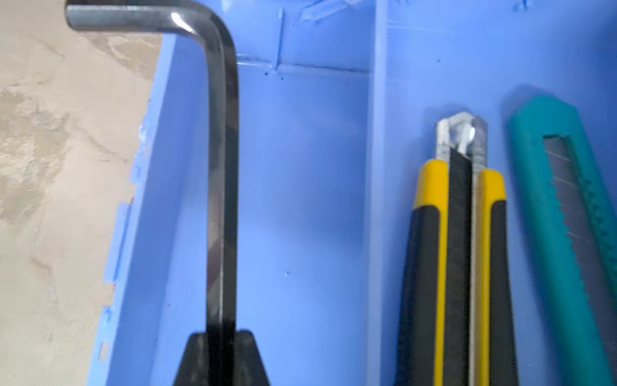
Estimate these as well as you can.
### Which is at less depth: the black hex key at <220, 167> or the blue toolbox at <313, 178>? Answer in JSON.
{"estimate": "black hex key"}

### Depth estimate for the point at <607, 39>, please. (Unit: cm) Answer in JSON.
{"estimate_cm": 17.9}

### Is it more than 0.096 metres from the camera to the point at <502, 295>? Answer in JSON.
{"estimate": true}

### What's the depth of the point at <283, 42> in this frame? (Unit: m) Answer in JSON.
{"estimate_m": 0.223}

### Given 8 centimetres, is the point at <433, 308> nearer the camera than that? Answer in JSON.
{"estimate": false}

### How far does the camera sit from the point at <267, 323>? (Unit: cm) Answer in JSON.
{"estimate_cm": 21.7}

